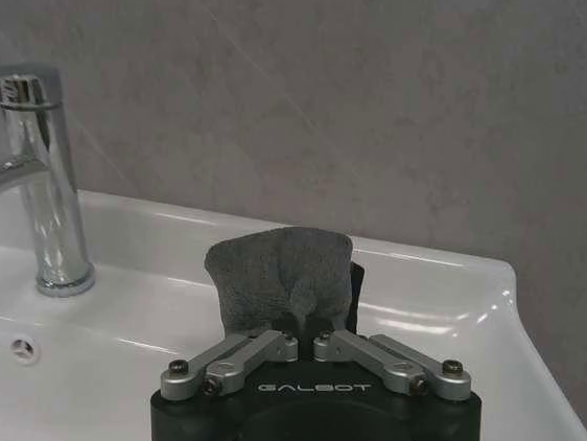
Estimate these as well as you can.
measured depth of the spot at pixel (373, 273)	36.5 cm.
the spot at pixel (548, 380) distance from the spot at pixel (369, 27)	28.3 cm.
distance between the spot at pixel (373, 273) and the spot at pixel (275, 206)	10.8 cm.
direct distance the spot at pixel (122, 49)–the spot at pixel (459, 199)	31.5 cm.
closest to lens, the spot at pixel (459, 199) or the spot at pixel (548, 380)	The spot at pixel (548, 380).
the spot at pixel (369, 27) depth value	31.3 cm.
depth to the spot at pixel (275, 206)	37.9 cm.
